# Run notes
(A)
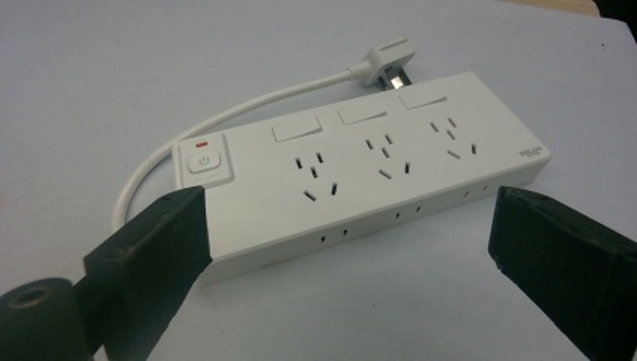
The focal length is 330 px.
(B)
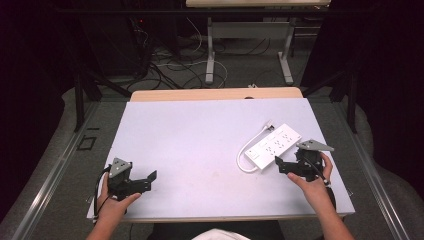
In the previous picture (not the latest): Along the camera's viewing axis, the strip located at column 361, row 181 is 180 mm out.
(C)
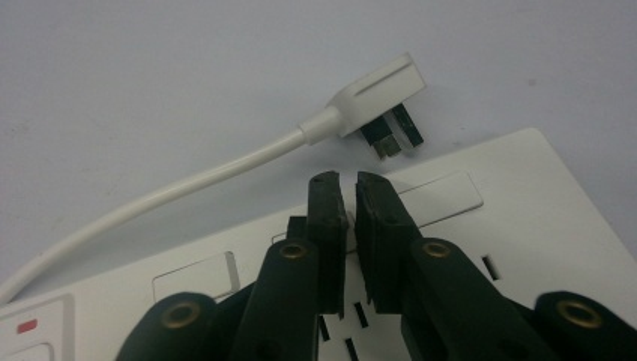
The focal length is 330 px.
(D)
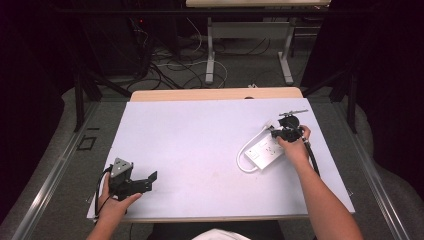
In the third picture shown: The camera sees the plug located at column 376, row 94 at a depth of 123 mm.
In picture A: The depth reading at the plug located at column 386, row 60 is 233 mm.
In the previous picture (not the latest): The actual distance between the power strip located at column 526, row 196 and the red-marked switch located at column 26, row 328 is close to 176 mm.
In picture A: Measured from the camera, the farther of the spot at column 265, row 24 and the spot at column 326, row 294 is the spot at column 265, row 24.
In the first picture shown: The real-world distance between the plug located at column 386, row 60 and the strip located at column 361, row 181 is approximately 103 mm.
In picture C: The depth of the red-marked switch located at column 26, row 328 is 110 mm.
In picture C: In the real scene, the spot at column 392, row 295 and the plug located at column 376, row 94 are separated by 76 mm, point to point.
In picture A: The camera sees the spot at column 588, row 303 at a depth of 67 mm.
